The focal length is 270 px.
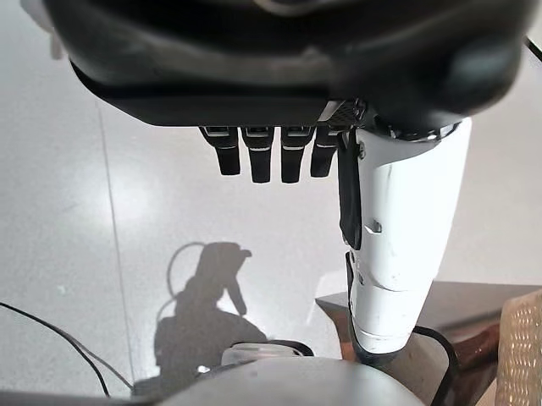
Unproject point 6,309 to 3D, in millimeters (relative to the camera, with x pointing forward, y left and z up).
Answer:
(511, 514, -210)

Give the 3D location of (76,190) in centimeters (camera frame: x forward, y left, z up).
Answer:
(60.9, 44.8, 1.7)

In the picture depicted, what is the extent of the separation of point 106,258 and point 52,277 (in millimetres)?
99

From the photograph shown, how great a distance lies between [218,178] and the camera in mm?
692

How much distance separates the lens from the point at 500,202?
2.660 ft

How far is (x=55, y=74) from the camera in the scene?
692 mm

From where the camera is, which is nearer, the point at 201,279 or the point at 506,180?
the point at 201,279

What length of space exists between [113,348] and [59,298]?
0.147 meters

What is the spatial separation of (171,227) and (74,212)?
20.4 centimetres

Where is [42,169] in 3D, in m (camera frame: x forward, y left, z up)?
(0.610, 0.526, 0.064)

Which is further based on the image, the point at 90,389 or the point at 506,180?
the point at 506,180

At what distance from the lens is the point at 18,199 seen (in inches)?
22.81

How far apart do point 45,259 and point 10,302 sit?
9.2 cm

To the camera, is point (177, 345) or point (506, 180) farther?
point (506, 180)

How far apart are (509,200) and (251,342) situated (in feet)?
2.760

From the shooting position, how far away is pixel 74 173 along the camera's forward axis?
62.0 cm

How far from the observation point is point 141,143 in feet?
2.223

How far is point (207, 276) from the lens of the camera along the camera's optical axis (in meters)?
0.605

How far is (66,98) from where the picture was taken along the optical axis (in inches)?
26.68

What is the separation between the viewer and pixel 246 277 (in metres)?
0.623

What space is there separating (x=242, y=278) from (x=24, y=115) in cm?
64.2
